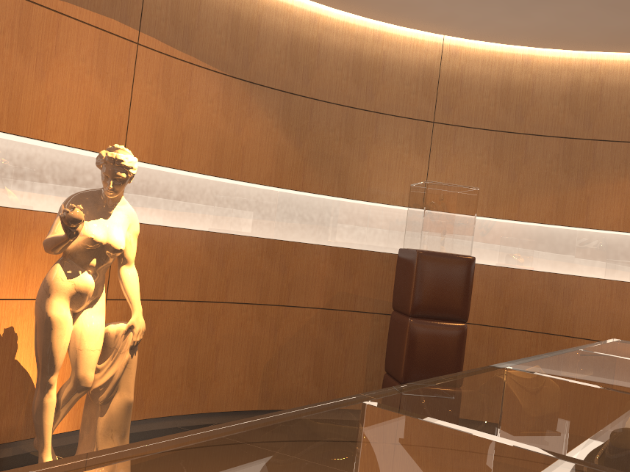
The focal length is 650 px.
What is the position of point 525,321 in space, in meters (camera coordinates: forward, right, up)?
(5.49, 1.78, -0.72)

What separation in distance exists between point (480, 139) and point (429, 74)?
27.7 inches

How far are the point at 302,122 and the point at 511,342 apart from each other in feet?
8.36

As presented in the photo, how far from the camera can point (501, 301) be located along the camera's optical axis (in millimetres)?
5518

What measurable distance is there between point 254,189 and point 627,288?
313 cm

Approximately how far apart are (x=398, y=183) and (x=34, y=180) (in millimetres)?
2865

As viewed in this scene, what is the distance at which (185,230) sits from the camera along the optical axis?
4640 mm

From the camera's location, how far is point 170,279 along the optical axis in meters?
4.59

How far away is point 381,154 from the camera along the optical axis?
5430 mm

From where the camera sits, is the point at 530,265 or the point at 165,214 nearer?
the point at 165,214

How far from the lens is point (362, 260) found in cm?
540

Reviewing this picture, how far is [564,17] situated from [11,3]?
3.66 meters

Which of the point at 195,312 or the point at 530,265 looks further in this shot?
the point at 530,265

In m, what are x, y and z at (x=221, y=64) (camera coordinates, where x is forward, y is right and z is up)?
(4.74, -0.68, 1.25)

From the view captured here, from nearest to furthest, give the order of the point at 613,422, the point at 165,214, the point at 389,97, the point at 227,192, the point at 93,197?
the point at 613,422 < the point at 93,197 < the point at 165,214 < the point at 227,192 < the point at 389,97

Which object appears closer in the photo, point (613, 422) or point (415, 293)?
point (613, 422)

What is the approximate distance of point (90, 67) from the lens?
3.98 metres

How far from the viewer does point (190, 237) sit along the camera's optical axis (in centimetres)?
467

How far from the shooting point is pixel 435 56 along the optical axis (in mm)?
5518

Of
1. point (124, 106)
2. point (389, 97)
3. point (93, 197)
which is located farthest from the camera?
point (389, 97)

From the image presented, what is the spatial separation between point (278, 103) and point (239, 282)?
4.65 ft

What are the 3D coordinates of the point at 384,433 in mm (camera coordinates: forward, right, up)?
(822, 88, -250)

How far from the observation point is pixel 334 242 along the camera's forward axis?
5329 mm
